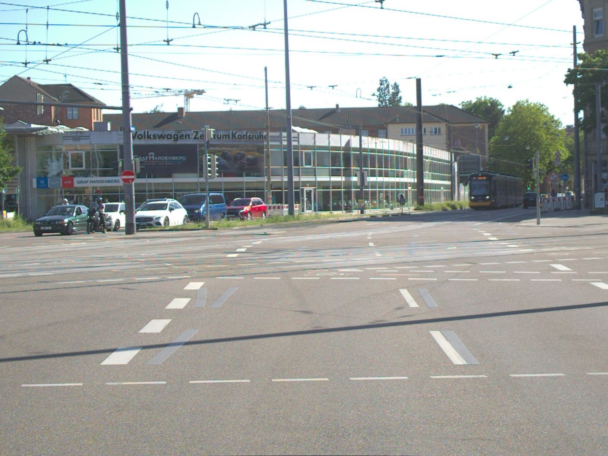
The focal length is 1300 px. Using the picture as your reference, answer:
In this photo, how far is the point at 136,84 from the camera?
55.0 metres

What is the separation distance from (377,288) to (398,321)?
16.2ft

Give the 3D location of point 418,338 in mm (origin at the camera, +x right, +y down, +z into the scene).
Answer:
(1281, 1227, 14538)

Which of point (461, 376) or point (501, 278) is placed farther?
point (501, 278)

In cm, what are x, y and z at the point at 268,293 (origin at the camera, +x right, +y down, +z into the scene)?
(-55, 101, 2019)

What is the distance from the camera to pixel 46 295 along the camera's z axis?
20.2 meters

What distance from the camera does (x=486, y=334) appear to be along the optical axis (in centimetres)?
1496

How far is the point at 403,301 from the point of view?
62.4ft

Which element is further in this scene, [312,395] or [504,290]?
[504,290]

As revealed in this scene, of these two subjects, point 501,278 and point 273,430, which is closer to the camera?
point 273,430

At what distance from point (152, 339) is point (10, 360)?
6.85ft

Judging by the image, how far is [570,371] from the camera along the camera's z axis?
11951mm

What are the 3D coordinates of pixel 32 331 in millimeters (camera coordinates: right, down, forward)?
(-3199, 1212, 15345)

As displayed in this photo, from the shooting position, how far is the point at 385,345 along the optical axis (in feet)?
45.2

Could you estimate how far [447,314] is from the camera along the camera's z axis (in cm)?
1730

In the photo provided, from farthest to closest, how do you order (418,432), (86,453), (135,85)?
(135,85)
(418,432)
(86,453)

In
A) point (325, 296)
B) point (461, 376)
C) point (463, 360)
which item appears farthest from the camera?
point (325, 296)

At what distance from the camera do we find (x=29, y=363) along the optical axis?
41.2 ft

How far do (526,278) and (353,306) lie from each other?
577 cm

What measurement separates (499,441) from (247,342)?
241 inches

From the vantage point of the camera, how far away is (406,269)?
82.5 feet

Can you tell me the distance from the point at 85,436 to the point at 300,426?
1.45 m

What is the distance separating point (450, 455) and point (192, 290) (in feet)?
43.4
